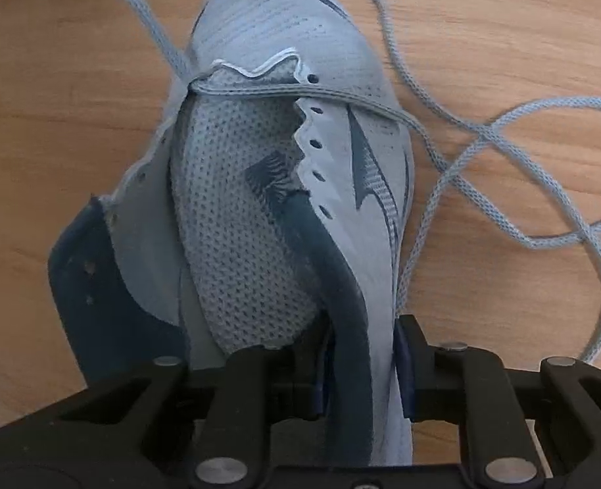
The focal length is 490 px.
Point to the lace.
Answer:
[537, 183]

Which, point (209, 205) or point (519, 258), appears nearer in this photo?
point (209, 205)

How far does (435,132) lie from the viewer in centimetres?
22.0

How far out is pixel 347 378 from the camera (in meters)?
0.101

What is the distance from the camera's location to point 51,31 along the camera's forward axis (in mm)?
312

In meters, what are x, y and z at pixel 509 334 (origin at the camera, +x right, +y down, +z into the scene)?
(0.084, 0.038, 0.184)

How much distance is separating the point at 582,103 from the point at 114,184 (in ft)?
0.812

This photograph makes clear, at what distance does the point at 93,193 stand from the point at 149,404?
8.09 inches

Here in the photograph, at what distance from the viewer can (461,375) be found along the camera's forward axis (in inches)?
3.49

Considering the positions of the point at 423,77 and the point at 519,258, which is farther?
the point at 423,77

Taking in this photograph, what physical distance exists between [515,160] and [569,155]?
27 mm

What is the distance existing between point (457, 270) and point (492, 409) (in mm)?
134

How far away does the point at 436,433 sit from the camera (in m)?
0.175

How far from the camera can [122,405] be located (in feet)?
0.264

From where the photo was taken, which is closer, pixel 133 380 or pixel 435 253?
pixel 133 380

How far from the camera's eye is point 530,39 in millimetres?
224

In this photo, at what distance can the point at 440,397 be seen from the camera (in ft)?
0.281

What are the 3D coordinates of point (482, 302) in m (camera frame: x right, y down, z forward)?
(0.075, 0.025, 0.192)
